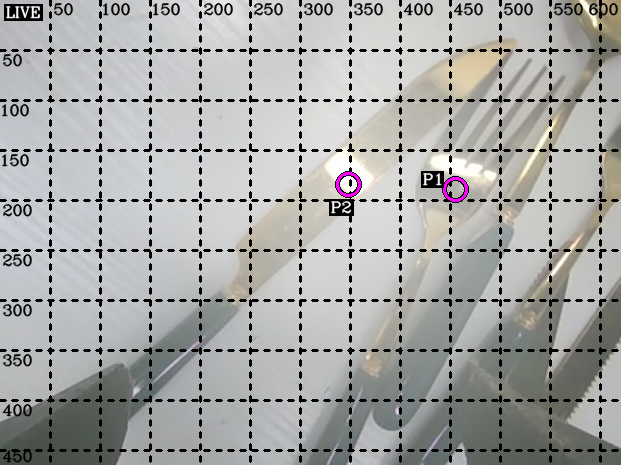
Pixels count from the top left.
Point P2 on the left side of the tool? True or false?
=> false
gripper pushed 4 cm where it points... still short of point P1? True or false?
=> true
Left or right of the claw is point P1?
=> right
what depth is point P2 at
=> 19.1 cm
